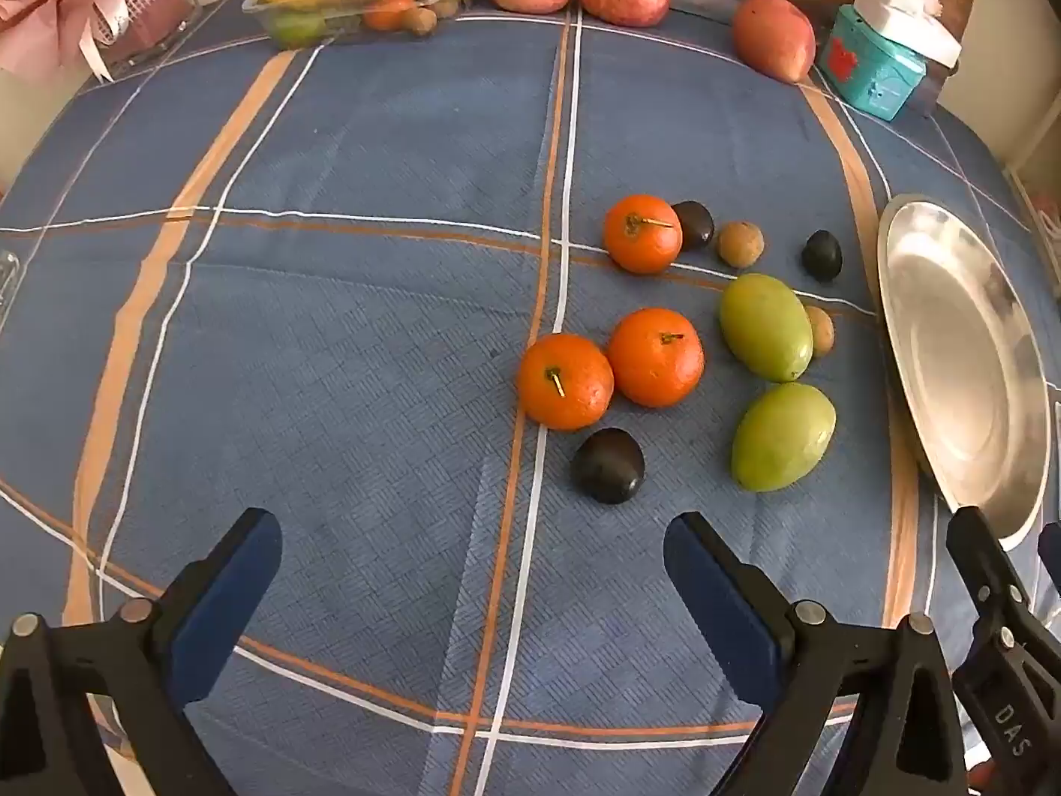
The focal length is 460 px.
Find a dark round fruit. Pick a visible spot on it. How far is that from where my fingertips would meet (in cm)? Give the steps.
Where the fingertips would meet: at (466, 495), depth ~ 13.1 cm
Dark round fruit: at (608, 463), depth ~ 16.0 cm
Forward = object depth - fingertip depth = 16.0 - 13.1 = 2.9 cm
Right of the fingertips ~ 5.1 cm
Down from the fingertips ~ -0.3 cm
Straight-line distance = sqrt(forward**2 + right**2 + down**2) = sqrt(2.9**2 + 5.1**2 + (-0.3)**2) = 5.9 cm
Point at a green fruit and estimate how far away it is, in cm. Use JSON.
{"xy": [783, 436], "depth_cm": 14.3}
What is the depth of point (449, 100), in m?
0.253
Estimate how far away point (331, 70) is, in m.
0.278
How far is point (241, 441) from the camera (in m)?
0.189
